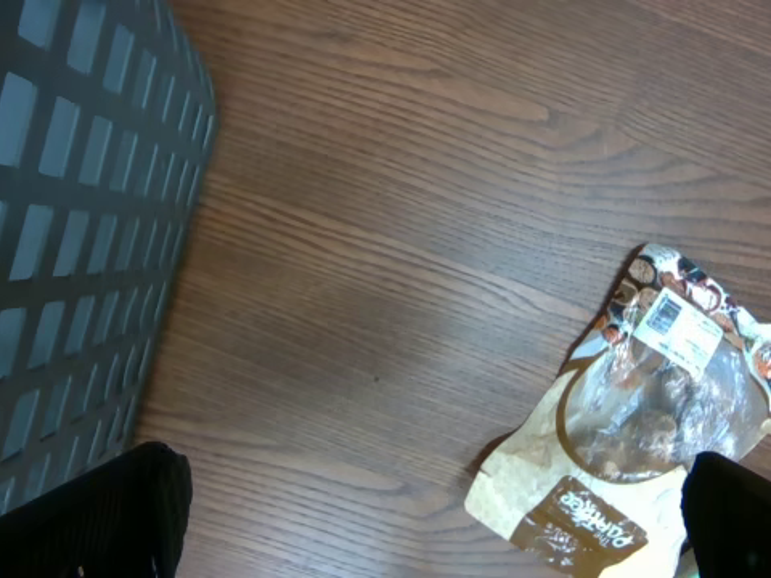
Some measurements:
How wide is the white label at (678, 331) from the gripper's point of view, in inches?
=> 2.0 in
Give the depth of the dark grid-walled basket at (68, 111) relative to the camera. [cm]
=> 18.0 cm
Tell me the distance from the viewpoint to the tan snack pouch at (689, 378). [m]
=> 0.344 m
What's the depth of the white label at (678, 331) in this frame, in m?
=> 0.348 m
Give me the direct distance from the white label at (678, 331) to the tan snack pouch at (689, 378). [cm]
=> 3.1 cm
